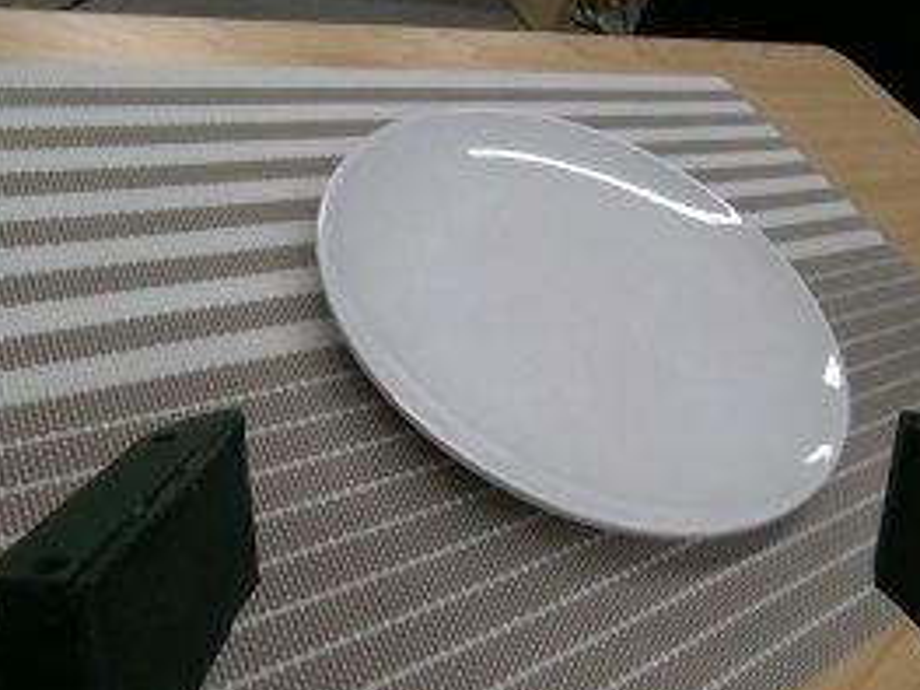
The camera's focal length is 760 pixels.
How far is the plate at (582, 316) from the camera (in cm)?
25.5
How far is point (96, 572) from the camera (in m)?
0.06
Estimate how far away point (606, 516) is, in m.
0.21
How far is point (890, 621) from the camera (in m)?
0.25
